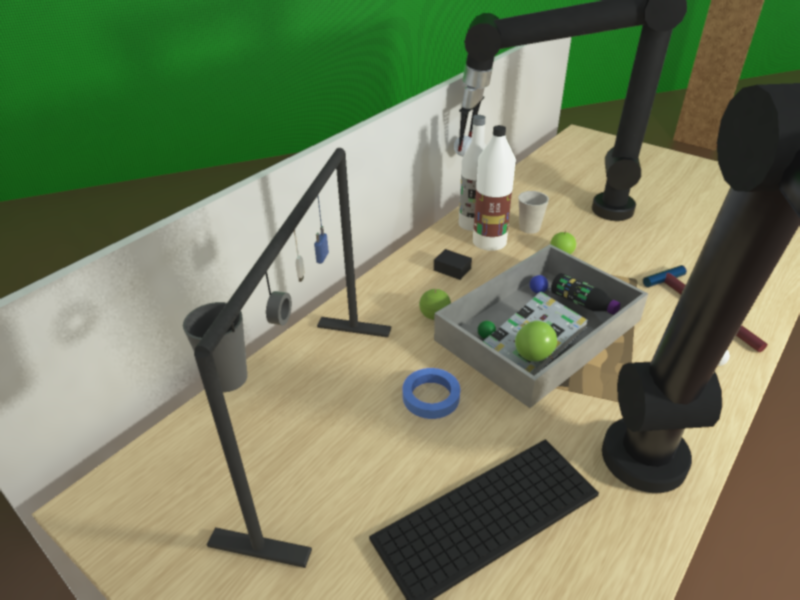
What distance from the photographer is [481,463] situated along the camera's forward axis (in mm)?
1076

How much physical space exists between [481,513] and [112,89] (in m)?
2.806

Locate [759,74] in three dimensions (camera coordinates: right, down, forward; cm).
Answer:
(248.9, -156.1, 429.4)

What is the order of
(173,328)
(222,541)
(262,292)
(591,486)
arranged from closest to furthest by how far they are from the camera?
(222,541), (591,486), (173,328), (262,292)

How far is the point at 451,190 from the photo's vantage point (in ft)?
5.972

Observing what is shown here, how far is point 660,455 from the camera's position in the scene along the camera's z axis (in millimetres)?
1005

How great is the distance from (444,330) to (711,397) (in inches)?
20.47

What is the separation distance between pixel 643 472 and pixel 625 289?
463 millimetres

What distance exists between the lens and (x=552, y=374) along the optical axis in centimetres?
116.8

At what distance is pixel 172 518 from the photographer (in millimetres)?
1001

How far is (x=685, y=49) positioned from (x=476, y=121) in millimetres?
3169

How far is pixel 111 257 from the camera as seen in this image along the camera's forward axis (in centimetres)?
101.4

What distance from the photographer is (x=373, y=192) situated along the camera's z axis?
1.518 metres

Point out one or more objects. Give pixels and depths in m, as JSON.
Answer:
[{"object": "ball", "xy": [486, 329], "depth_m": 1.294}, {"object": "box", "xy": [452, 264], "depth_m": 1.486}]

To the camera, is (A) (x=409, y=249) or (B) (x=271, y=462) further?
(A) (x=409, y=249)

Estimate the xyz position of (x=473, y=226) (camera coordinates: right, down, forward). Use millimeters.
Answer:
(197, -197, 1659)

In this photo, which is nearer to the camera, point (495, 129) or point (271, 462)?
point (271, 462)

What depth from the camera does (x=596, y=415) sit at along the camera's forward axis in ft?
3.794
